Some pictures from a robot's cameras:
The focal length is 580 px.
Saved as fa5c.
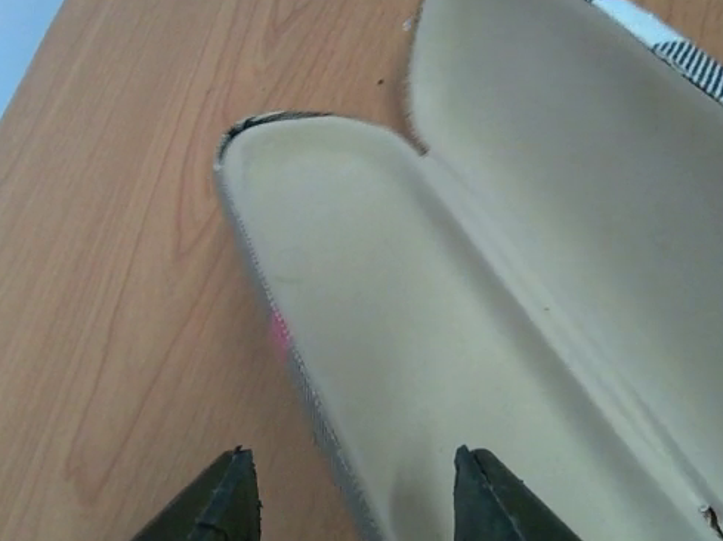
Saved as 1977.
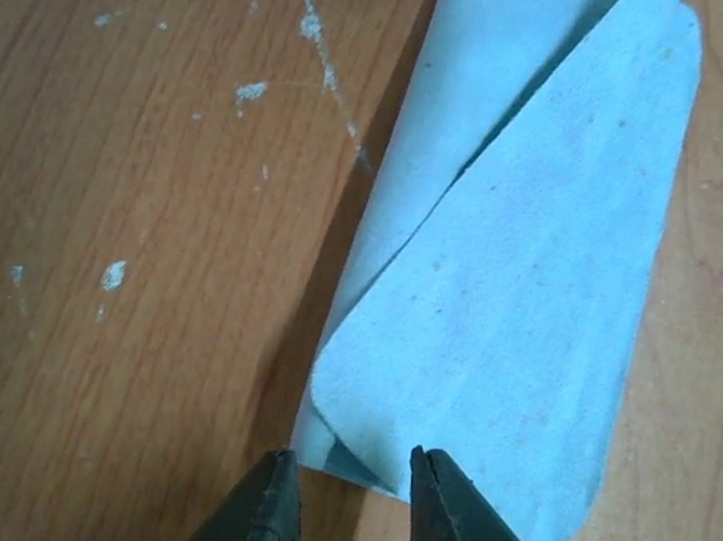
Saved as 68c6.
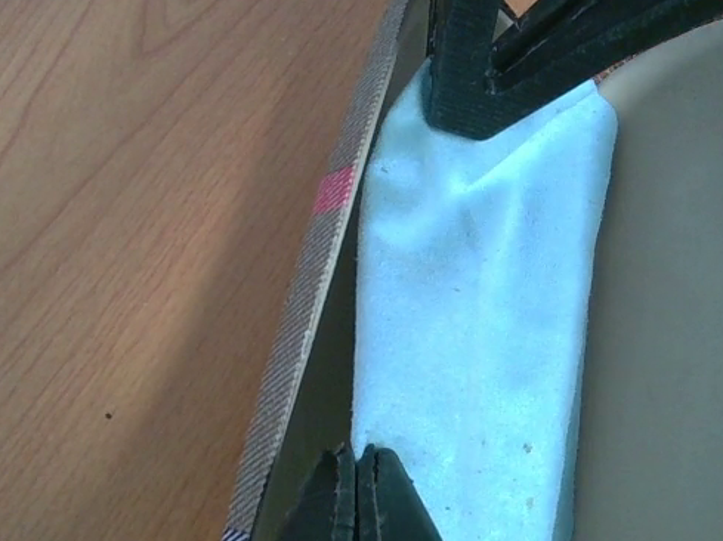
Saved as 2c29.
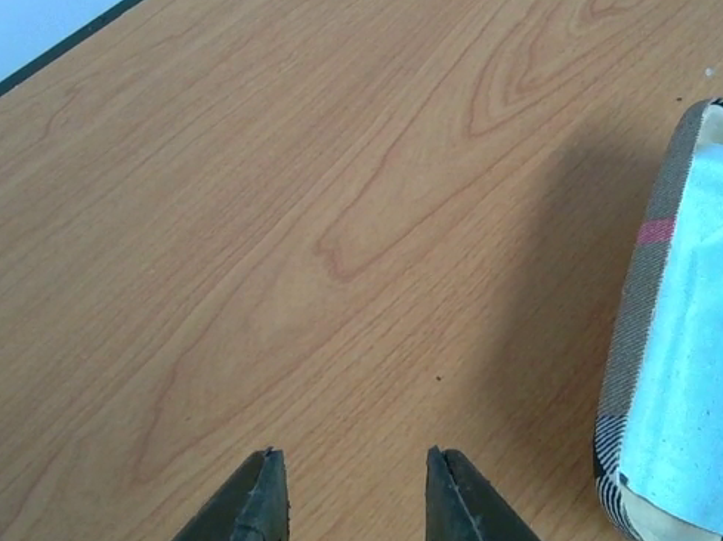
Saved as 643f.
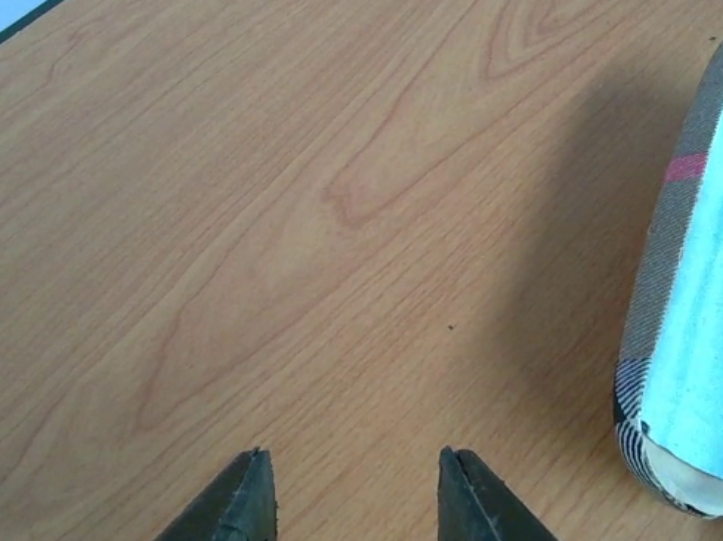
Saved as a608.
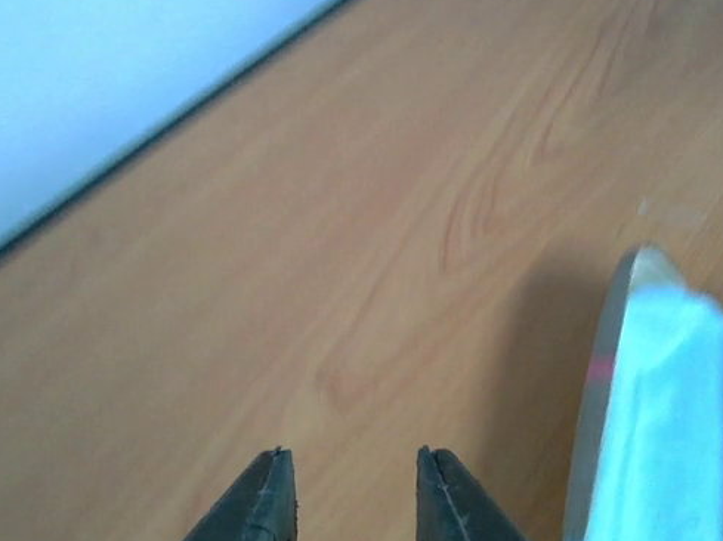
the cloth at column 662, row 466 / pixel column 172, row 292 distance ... 24.6 centimetres.
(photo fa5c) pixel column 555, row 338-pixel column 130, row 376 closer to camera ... Pixel column 555, row 338.
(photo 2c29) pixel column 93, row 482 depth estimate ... 20.5 centimetres.
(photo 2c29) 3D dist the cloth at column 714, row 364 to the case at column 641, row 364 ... 5.3 centimetres.
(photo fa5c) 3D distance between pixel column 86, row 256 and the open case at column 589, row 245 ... 20.5 centimetres.
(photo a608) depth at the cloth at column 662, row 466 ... 23.3 centimetres.
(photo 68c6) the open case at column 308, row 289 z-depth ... 10.5 centimetres.
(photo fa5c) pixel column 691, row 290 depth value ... 11.1 centimetres.
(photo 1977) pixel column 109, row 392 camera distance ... 10.9 centimetres.
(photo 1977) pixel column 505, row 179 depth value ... 12.3 centimetres.
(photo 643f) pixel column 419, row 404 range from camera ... 19.6 centimetres.
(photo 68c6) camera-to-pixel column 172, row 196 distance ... 16.8 centimetres.
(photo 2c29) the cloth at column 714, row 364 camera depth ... 19.6 centimetres.
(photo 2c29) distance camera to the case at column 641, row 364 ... 16.2 centimetres.
